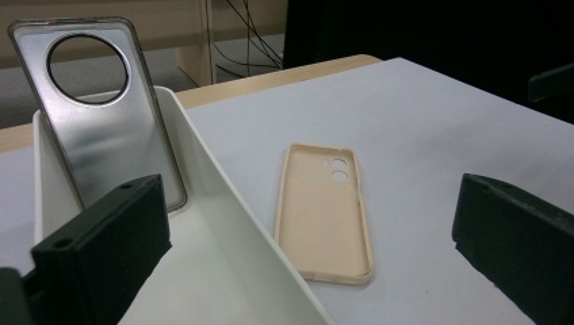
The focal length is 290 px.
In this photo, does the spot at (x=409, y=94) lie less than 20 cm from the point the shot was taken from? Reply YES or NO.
NO
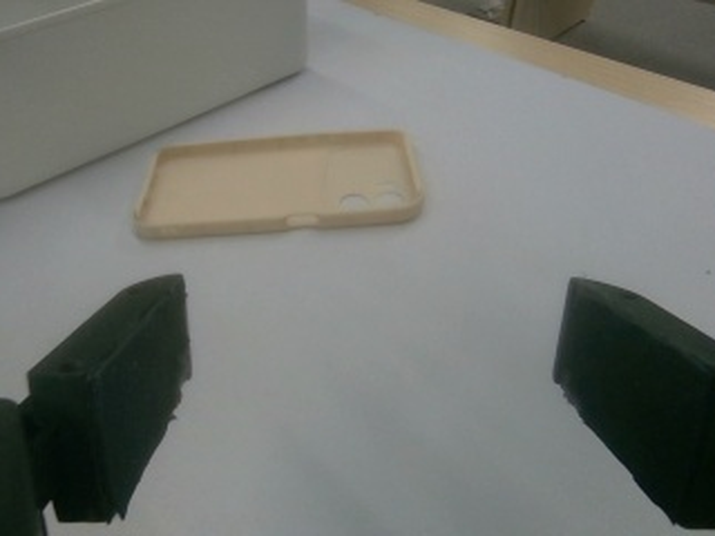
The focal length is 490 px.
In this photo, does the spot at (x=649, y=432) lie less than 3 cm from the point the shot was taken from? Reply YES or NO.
NO
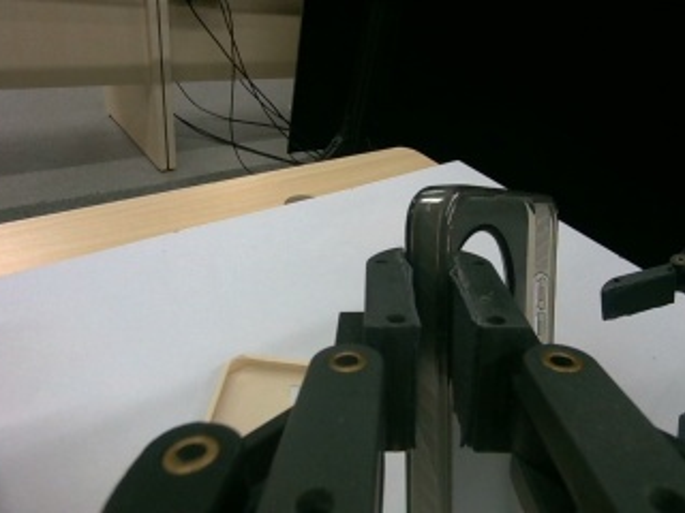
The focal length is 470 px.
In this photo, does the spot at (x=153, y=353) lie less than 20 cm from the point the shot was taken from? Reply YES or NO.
NO
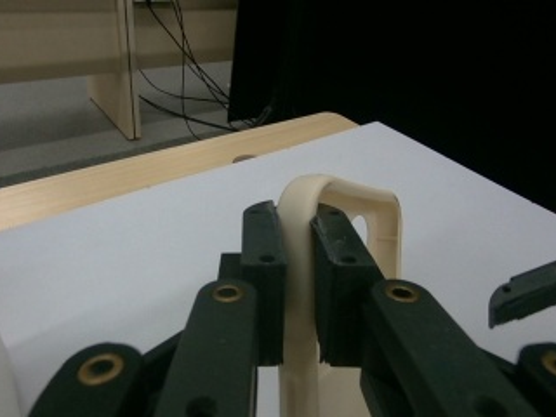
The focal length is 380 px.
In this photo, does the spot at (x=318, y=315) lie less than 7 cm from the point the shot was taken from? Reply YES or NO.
NO
